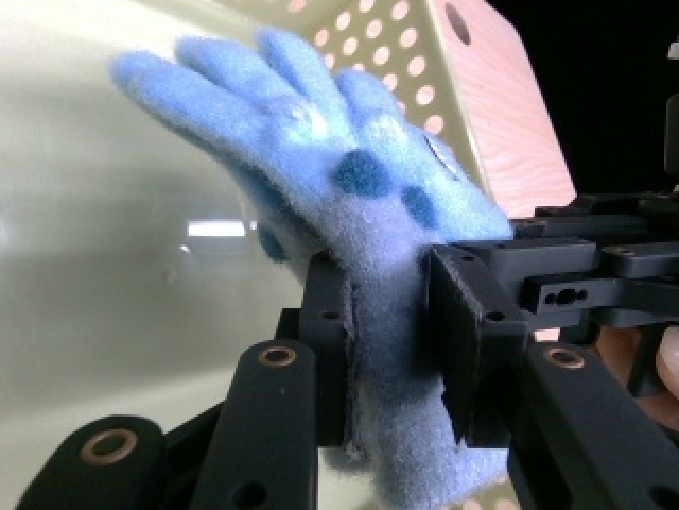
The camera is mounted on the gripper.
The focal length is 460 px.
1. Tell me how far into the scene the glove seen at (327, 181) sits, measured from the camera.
Around 95 mm.
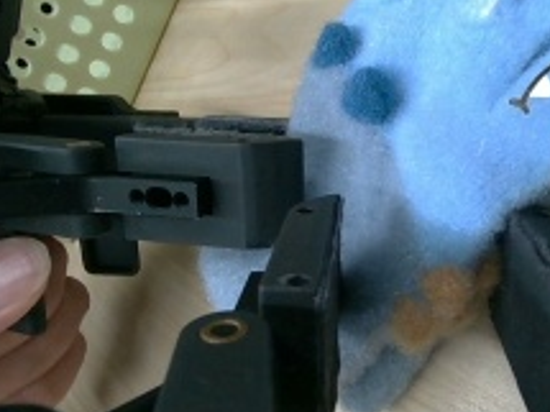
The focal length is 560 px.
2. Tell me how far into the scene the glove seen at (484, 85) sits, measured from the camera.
Around 106 mm.
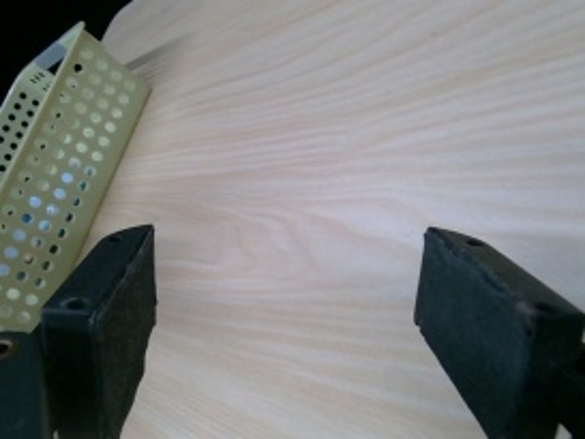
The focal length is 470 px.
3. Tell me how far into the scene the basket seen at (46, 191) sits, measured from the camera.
Around 365 mm.
